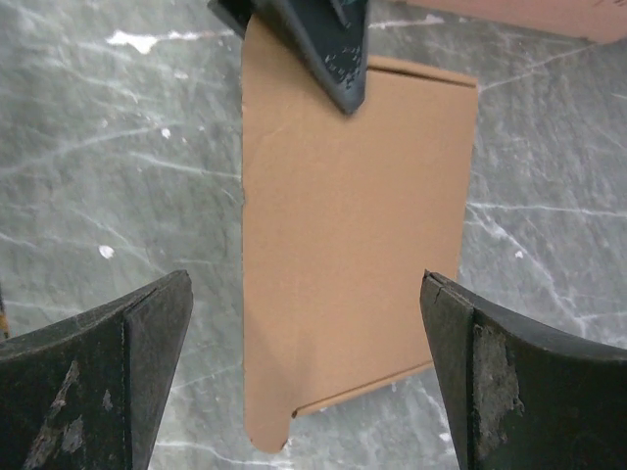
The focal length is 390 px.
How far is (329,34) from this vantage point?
0.564 feet

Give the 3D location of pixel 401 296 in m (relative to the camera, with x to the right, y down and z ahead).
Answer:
(0.051, 0.041, 0.246)

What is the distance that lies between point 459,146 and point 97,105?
0.919ft

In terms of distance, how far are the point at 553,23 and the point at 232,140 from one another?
383 millimetres

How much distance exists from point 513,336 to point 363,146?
14.6 cm

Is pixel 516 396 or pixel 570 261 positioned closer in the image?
pixel 516 396

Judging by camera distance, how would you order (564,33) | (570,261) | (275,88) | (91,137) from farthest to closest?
(564,33) → (570,261) → (91,137) → (275,88)

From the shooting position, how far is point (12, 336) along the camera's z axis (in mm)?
274

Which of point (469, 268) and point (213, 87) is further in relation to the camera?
point (469, 268)

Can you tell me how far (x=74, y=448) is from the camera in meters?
0.079

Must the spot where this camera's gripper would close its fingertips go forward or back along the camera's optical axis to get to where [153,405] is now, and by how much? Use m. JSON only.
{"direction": "back", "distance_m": 0.036}

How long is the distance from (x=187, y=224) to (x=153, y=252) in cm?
3.4

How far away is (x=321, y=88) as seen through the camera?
18.9cm

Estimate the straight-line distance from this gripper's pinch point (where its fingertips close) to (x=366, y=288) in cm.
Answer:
8.6

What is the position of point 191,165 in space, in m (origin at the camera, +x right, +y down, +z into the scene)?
(-0.108, -0.055, 0.321)

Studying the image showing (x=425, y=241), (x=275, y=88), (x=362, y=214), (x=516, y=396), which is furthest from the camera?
(x=425, y=241)

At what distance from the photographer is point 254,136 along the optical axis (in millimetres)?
177

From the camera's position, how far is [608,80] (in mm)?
462

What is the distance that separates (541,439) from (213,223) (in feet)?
0.937

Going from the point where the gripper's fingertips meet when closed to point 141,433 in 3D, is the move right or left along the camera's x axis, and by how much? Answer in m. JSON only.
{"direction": "left", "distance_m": 0.047}

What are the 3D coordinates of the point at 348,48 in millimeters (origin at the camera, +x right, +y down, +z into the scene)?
(13, -86, 179)

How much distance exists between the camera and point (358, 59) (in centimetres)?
18.5

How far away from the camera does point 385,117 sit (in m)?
0.212

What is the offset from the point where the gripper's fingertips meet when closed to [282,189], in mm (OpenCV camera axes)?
(-16, -38, 39)

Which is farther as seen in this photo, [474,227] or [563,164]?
[563,164]

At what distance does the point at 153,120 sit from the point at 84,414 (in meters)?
0.284

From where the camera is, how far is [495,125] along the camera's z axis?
0.409 m
